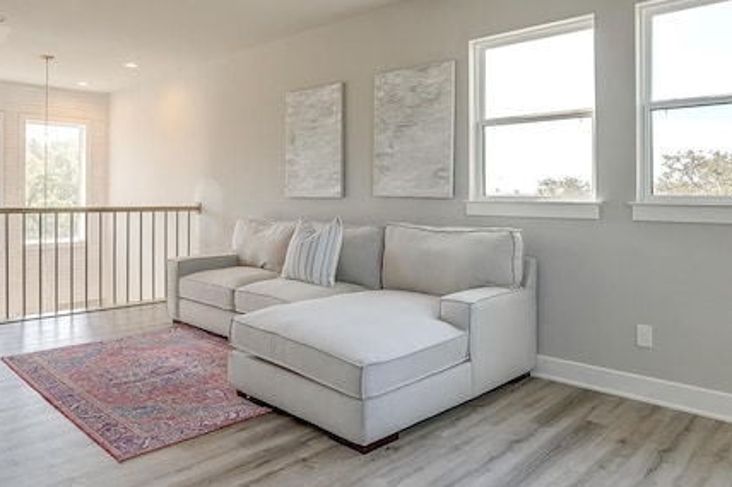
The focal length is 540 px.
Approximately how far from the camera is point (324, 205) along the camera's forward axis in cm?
495

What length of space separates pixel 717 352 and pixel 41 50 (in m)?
6.35

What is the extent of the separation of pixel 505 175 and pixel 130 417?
2.77m

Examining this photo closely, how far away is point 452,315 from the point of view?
3.00 metres

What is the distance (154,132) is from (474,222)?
495cm

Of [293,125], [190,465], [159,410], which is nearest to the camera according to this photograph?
[190,465]

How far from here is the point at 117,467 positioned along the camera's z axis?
2.32 m

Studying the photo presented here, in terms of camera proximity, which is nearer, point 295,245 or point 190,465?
point 190,465

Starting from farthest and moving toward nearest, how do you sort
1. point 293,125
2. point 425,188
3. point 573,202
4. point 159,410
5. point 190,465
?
1. point 293,125
2. point 425,188
3. point 573,202
4. point 159,410
5. point 190,465

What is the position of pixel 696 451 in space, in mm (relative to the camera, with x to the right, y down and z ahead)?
(1477, 925, 2638)

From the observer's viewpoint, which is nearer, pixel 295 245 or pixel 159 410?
pixel 159 410

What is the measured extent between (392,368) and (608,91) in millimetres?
2105

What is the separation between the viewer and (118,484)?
2188mm

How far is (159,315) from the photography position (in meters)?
5.10

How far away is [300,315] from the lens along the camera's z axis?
297 centimetres

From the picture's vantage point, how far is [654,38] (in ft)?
10.3

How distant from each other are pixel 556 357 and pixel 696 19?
83.4 inches

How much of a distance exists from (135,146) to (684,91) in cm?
665

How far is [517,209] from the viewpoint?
368cm

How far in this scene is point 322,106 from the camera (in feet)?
15.7

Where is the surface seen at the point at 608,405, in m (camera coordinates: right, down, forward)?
(1.32, 0.88, 3.17)

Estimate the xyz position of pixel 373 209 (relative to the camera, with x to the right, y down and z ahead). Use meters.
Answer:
(0.05, -0.29, 4.54)

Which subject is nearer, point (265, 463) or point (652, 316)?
point (265, 463)
